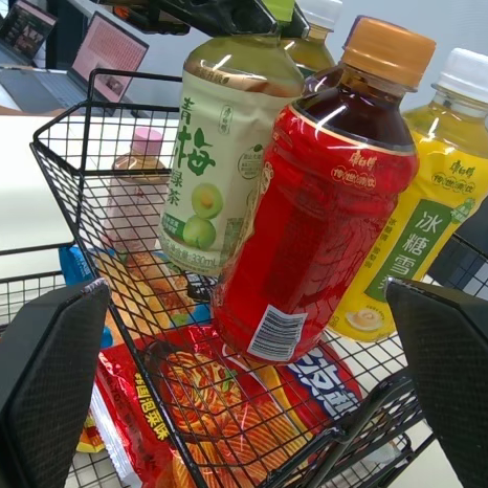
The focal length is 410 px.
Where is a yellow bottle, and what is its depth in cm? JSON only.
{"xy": [460, 157], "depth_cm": 17.5}
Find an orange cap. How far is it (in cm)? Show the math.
Pixel: (380, 47)
Endpoints: (350, 37), (426, 65)
Size in the image = sqrt((426 - 350)**2 + (65 - 37)**2) = 81 px
Actual size ~ 2.8 cm
Distance from the camera = focal length * actual size / size in the image = 410 * 2.8 / 81 = 14.2 cm
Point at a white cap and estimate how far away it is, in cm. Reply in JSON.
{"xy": [473, 75], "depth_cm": 16.9}
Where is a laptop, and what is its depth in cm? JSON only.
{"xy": [110, 47], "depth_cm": 116.2}
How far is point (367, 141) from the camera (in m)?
0.143
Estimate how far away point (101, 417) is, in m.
0.258
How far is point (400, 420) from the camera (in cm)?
18.7
